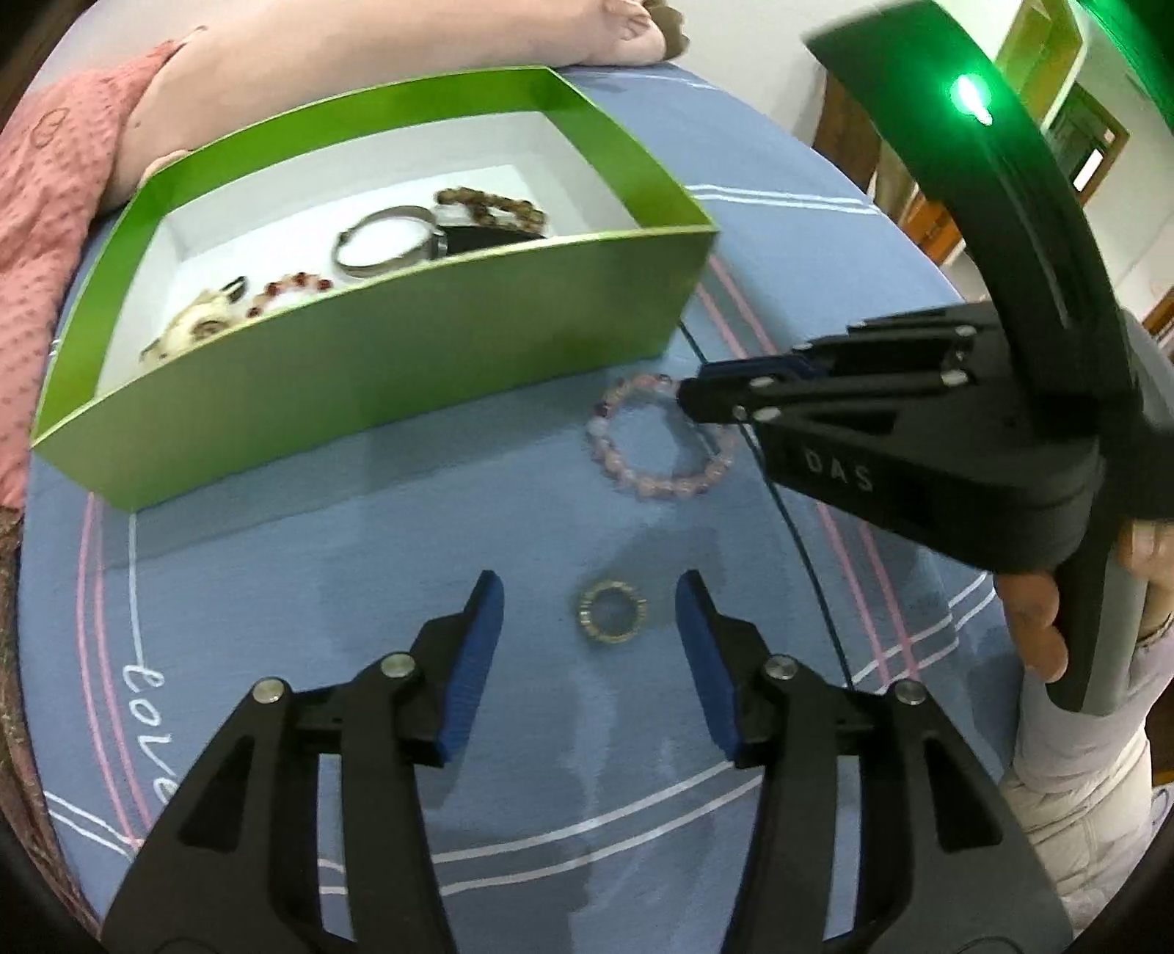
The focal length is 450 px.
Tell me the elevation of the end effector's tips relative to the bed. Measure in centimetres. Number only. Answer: 2
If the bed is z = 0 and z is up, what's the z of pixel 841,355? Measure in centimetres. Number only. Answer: 6
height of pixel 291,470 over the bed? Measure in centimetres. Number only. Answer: 0
